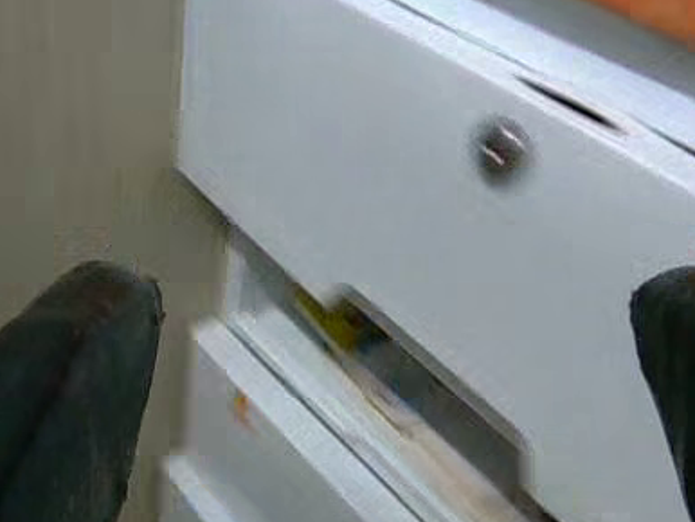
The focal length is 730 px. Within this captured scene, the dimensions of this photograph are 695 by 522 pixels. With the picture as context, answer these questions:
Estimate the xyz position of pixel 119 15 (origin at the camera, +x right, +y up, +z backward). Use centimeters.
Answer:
(-11.0, 11.9, -35.1)

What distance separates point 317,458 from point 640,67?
0.992 feet

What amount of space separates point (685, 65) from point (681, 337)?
16.7 cm

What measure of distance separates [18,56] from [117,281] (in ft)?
0.944

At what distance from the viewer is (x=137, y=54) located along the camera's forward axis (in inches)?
14.54

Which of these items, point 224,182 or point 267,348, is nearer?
point 224,182

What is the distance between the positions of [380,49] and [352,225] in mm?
80

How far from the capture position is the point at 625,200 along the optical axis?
23.0cm

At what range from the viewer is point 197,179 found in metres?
0.414

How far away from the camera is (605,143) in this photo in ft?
0.755

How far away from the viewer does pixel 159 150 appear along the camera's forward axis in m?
0.412

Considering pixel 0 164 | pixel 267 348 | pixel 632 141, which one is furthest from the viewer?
pixel 267 348

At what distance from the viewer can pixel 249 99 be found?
1.169ft

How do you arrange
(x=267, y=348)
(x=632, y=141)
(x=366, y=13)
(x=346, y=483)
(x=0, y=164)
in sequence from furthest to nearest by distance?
(x=267, y=348), (x=346, y=483), (x=0, y=164), (x=366, y=13), (x=632, y=141)

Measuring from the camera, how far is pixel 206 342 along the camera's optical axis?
509 mm

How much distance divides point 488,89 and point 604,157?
0.157 ft

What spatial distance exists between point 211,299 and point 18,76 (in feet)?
0.713

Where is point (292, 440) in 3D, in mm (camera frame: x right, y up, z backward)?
(-34, -112, -459)

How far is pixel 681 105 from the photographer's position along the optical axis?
23.3 cm

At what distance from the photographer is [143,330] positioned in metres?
0.092

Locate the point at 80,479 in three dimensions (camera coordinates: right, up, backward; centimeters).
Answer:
(-2.6, -2.1, -7.2)

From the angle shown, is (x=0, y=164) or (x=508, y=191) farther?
(x=0, y=164)

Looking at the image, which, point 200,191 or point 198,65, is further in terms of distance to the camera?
point 200,191
